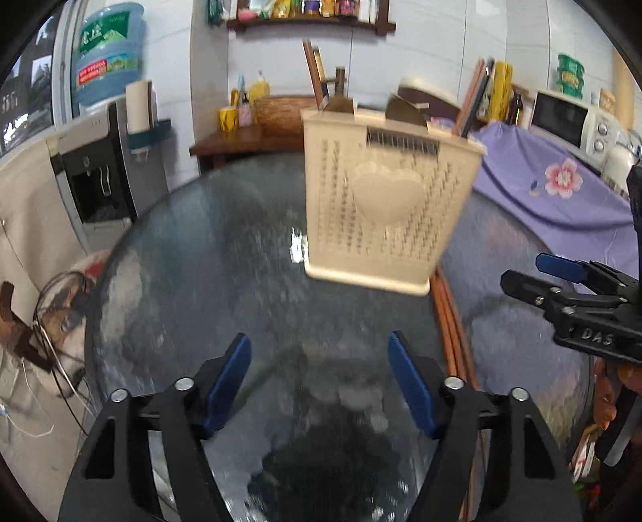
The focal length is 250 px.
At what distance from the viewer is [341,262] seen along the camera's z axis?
0.776 feet

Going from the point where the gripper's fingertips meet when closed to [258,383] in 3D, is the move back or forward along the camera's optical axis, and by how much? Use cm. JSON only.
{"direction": "forward", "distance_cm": 3.4}

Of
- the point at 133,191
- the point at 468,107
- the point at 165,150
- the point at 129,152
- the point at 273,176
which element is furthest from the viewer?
the point at 165,150

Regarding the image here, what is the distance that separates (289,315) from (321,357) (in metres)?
0.049

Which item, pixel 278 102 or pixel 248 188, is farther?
pixel 278 102

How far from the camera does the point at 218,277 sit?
24.5cm

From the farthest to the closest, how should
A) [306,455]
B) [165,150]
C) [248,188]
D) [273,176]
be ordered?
[165,150] > [273,176] > [248,188] > [306,455]

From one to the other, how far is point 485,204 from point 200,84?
3.355ft

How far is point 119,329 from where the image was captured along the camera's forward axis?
0.181 m

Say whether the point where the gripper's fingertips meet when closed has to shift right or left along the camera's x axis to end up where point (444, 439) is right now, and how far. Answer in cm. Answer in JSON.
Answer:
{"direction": "right", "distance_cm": 3.3}

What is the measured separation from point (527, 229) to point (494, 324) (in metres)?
0.356

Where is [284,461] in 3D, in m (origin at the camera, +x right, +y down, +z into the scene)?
(-0.024, 0.123, 0.123)

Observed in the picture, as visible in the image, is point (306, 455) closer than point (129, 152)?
Yes

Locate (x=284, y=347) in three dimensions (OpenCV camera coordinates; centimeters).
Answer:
(-2.9, 6.2, 19.0)

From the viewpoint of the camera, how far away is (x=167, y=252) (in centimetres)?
27.1

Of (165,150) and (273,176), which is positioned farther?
(165,150)

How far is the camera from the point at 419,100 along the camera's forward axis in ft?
2.527

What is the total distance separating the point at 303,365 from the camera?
180mm

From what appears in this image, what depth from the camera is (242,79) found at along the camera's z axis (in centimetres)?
87.3

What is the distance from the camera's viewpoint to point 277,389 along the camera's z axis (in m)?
0.163

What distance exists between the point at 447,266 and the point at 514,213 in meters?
0.585

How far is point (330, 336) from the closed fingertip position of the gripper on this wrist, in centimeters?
7.4

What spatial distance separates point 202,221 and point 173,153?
702 mm

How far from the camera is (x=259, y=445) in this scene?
0.426 ft

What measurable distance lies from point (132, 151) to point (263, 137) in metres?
0.456

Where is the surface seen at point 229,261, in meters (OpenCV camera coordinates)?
(-0.102, -0.010, 0.264)

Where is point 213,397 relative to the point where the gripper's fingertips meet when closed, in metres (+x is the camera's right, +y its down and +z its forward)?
(-0.035, 0.007, -0.063)
